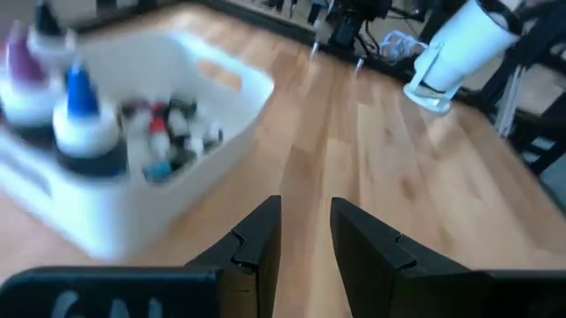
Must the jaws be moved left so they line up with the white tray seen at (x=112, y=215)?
yes
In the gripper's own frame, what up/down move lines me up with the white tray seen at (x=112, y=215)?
down: 24 millimeters
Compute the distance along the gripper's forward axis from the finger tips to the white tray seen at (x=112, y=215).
37 millimeters
